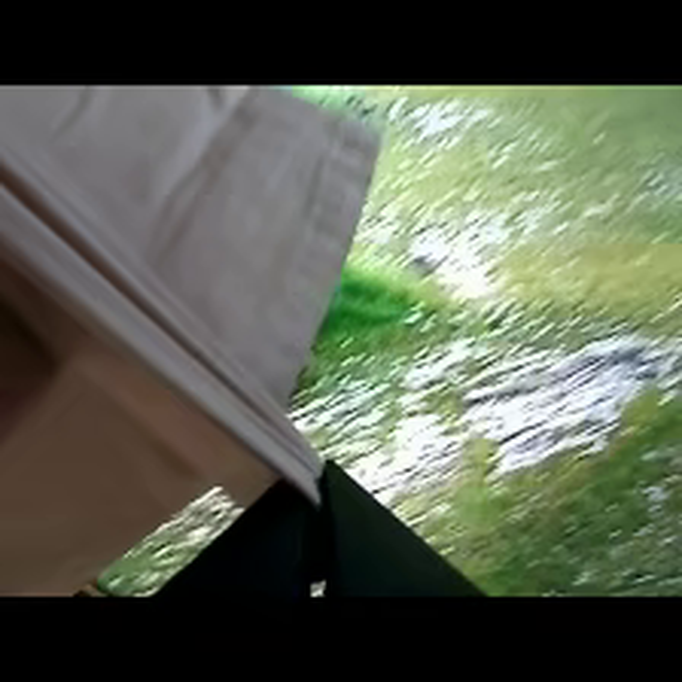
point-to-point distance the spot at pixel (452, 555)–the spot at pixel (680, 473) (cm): 12.9
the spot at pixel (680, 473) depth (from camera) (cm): 37.6
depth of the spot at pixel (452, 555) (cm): 38.3
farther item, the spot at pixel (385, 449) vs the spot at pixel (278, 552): spot at pixel (385, 449)
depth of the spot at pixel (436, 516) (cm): 37.8
